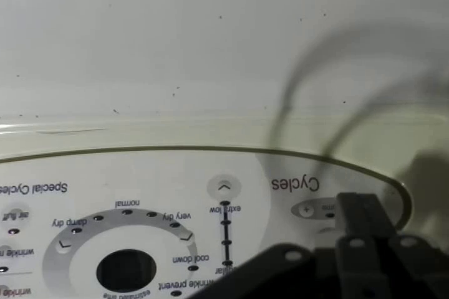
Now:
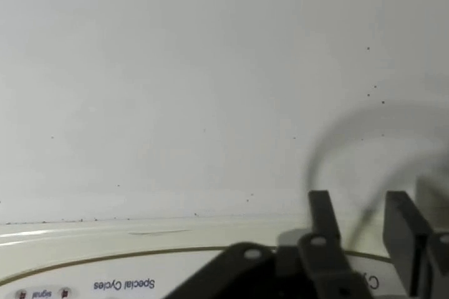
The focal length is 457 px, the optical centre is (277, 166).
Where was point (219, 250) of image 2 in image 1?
[141, 151]
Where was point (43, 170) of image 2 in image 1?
out of view
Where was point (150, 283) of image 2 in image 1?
[62, 187]
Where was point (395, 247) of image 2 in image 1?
on the gripper
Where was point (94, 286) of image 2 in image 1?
out of view
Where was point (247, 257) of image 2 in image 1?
on the gripper
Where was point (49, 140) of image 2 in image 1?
out of view
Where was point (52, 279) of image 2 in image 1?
out of view
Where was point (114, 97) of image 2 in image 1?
out of view
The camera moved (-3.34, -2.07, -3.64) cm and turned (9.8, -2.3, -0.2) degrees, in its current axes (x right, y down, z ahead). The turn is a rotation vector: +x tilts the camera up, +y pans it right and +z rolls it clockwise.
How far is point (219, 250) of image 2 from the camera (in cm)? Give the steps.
Match in image 1: (141, 151)
Lens distortion: small
Corrected for the turn = (141, 151) rotated by (-9.8, 2.3, 0.2) degrees = (160, 229)
Shift in x = 160 - 219 = -59 px
Pixels from centre = 160 - 277 = -117 px
Depth = (focal length × move right - pixels from centre × move ahead) / shift = (457 × (-3.34) - (-117) × (-3.64)) / (-59) = (-1526.38 - 425.88) / (-59) = -1952.26 / (-59) = 33.1 cm
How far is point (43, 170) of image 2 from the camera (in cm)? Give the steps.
Match in image 1: out of view, so can't triangulate
Estimated depth ≈ 31.4 cm
